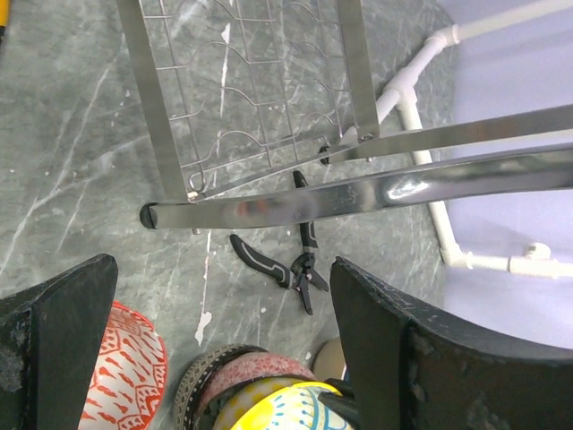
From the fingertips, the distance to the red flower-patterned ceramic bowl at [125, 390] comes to 16.3 cm.
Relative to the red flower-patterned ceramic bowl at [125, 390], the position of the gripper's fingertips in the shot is higher.
